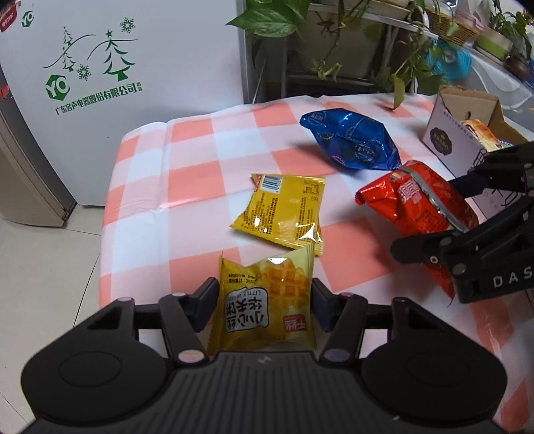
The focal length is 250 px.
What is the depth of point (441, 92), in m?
0.22
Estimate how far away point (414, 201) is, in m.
0.14
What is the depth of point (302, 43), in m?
0.48
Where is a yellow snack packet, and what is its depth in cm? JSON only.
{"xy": [280, 213], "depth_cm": 18.7}
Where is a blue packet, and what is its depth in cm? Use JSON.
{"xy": [353, 139], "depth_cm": 20.0}
